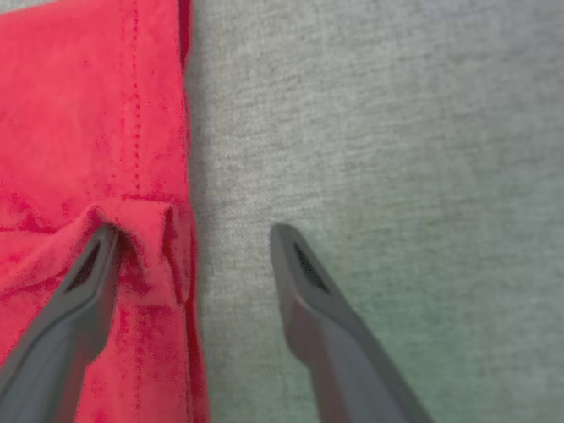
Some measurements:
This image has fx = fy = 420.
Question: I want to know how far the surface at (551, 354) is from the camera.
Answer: 10 cm

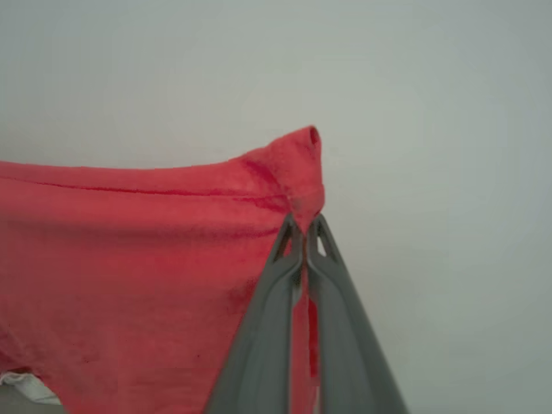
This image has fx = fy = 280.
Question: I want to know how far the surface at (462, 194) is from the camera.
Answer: 23 cm

